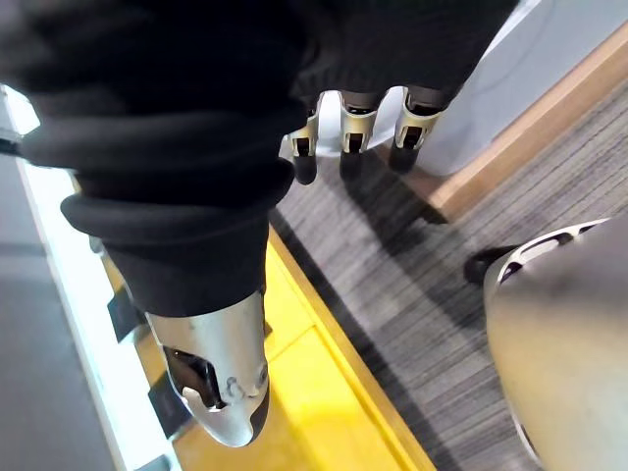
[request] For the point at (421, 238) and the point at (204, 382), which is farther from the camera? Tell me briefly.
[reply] Farther: the point at (421, 238)
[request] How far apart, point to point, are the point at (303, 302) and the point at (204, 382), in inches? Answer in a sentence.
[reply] That's roughly 16.6 inches.
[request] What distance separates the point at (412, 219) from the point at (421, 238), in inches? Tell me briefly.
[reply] Looks like 1.7 inches.
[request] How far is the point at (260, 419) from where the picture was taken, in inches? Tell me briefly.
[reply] Around 3.8 inches.
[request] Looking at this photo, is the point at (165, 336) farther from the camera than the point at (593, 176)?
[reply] no
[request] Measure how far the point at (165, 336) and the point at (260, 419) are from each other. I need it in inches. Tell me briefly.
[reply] Around 1.9 inches, point to point.
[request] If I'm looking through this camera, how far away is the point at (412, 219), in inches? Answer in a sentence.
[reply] The depth is 23.5 inches.
